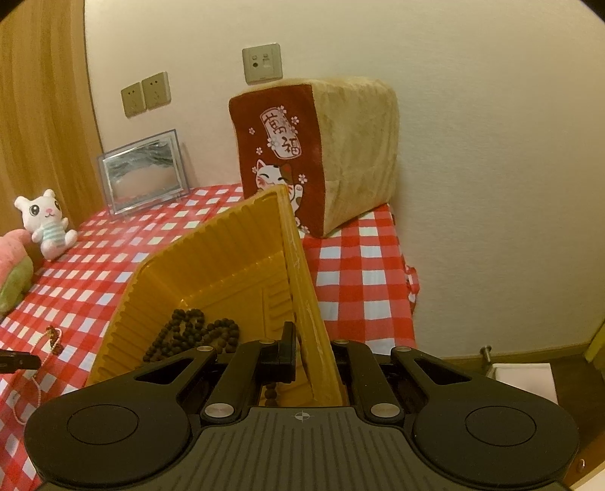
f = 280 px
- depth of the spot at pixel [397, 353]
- The spot at pixel [397, 353] sits 8.3cm from the camera.
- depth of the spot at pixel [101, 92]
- The spot at pixel [101, 92] sits 55.8cm from the camera.
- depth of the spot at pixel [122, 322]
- The spot at pixel [122, 322] sits 20.3cm from the camera.
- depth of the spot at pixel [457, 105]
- The spot at pixel [457, 105] sits 47.2cm from the camera.
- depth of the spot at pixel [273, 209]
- The spot at pixel [273, 209] sits 25.4cm from the camera.
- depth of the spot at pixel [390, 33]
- The spot at pixel [390, 33] sits 41.5cm from the camera.
